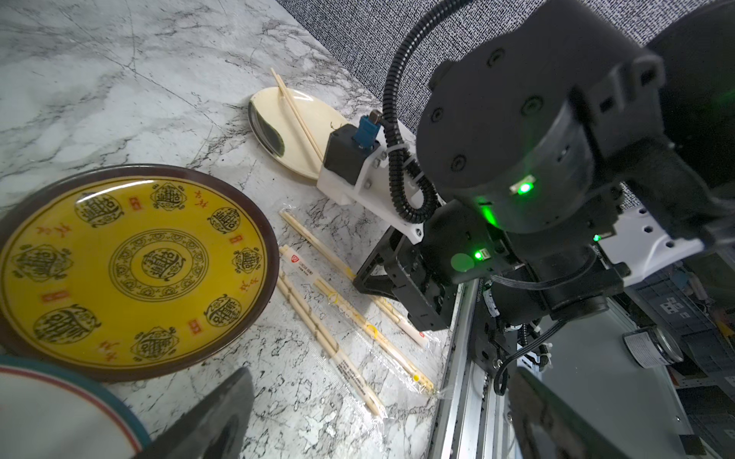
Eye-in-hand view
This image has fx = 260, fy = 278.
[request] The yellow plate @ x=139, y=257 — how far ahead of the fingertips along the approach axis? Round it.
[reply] ~0.09m
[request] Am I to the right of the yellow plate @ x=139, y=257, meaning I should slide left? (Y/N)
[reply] Y
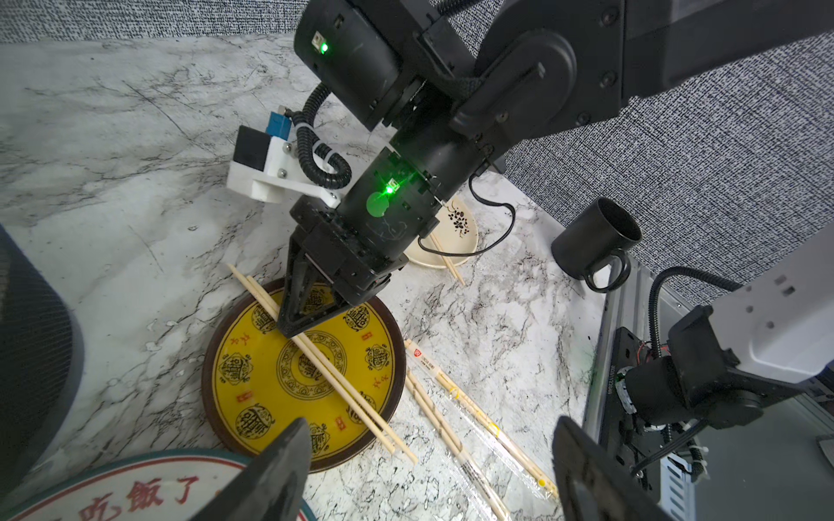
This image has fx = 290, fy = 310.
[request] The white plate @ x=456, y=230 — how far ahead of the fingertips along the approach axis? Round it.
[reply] ~0.31m
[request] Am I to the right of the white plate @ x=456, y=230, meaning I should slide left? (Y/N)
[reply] N
